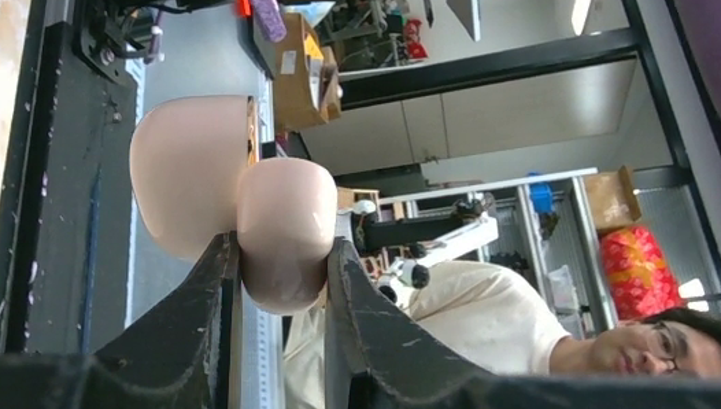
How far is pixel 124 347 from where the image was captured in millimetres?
77

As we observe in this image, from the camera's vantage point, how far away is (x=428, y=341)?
0.292ft

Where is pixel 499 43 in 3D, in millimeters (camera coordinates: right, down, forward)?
(1277, -1502, 5657)

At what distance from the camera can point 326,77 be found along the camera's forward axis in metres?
3.796

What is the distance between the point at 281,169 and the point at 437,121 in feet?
15.969

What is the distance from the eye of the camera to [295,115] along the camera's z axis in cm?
346.0

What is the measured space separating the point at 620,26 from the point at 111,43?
4.967 meters

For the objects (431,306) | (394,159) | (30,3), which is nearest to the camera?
(30,3)

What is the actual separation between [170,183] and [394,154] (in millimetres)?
5140

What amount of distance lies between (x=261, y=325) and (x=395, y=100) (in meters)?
4.075

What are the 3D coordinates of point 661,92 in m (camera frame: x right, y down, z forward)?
(2.147, -0.810, 4.527)

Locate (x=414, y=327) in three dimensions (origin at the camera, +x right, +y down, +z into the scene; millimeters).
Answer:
(8, 19, 94)

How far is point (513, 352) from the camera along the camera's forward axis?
3.660ft

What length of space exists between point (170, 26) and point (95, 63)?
0.205m

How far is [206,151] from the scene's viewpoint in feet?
0.419

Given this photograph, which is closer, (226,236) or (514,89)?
(226,236)

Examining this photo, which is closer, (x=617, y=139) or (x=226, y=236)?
(x=226, y=236)

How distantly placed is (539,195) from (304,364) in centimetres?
317.6

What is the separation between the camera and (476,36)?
1174 mm

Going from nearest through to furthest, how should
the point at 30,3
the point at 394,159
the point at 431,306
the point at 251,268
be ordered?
the point at 251,268 → the point at 30,3 → the point at 431,306 → the point at 394,159

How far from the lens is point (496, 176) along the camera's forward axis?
5030mm

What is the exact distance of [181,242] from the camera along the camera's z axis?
0.451ft
